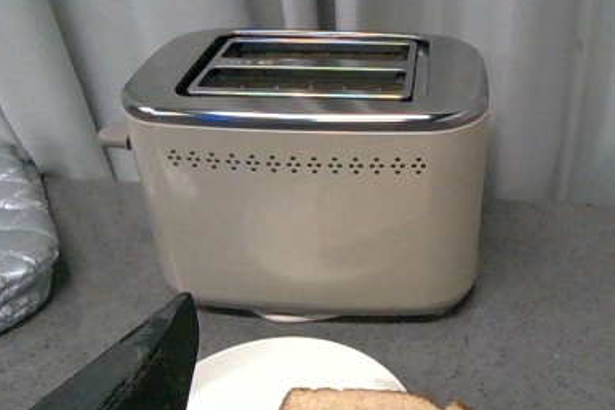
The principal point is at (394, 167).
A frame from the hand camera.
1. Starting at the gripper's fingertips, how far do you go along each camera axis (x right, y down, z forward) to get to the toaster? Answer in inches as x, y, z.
(-2.3, -1.1, 12.2)
